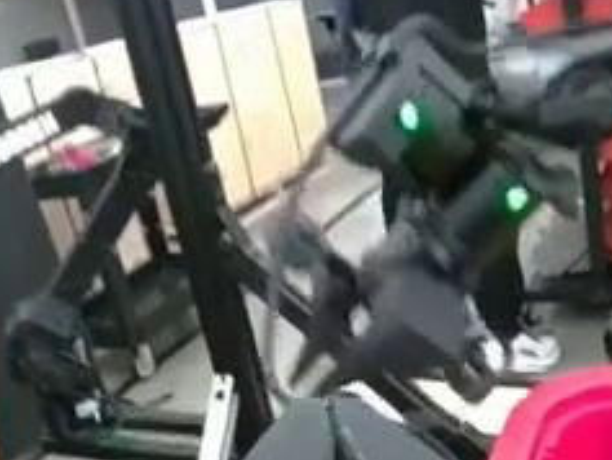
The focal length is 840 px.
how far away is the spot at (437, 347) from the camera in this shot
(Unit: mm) Approximately 492 millimeters
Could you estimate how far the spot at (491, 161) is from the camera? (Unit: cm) Approximately 49.9 centimeters
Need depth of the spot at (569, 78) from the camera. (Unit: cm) Approximately 48.6 centimeters
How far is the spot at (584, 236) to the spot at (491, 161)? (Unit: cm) Approximately 238.6 centimeters
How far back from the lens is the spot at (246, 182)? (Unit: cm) Approximately 448.4 centimeters
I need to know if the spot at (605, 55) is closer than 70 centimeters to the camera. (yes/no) Yes
